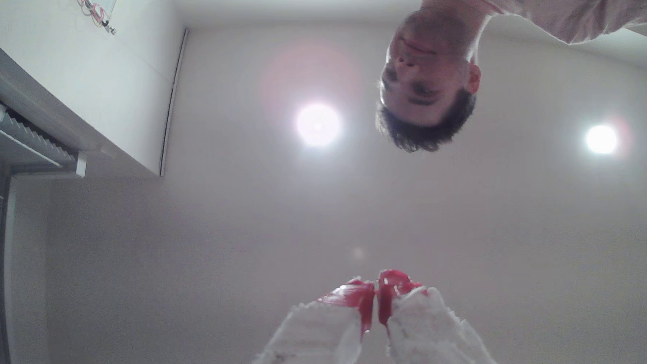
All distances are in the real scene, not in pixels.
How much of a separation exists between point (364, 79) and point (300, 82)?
202 mm

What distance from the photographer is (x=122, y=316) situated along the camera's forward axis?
1315mm

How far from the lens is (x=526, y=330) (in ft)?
3.907

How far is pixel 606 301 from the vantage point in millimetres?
1175

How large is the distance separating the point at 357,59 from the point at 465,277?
0.755 m

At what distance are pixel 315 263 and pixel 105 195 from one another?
2.544 feet

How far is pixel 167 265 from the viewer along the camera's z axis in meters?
1.331

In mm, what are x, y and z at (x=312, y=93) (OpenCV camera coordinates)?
(-34, -276, 1381)

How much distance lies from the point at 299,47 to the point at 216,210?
1.922 ft

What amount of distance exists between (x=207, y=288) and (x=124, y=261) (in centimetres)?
32.2

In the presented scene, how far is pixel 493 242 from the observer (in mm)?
1250

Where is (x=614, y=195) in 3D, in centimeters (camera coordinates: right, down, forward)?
(99.3, 3.6, 123.5)

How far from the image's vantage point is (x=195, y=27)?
4.697ft

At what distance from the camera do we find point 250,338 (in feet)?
4.150

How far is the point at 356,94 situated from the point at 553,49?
0.745 m

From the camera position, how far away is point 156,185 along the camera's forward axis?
4.533 ft

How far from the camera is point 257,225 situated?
1.325 m

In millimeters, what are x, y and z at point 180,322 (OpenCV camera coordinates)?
(-455, 440, 1293)
